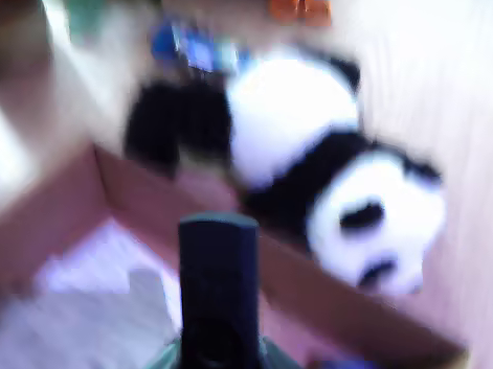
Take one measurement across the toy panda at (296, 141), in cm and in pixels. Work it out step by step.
True span ≈ 15.6 cm
Edge pixels: (194, 81), (441, 226)
Span in pixels = √((441 - 194)² + (226 - 81)²) = 286 px
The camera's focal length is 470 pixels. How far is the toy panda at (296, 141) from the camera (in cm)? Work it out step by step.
Distance from the camera = focal length × true span / span in pixels = 470 × 15.6 / 286 = 25.6 cm
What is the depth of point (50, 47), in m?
0.371
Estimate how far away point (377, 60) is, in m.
0.377
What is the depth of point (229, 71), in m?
0.345
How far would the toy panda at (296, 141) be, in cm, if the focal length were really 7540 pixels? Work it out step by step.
Distance from the camera = focal length × true span / span in pixels = 7540 × 15.6 / 286 = 411.3 cm
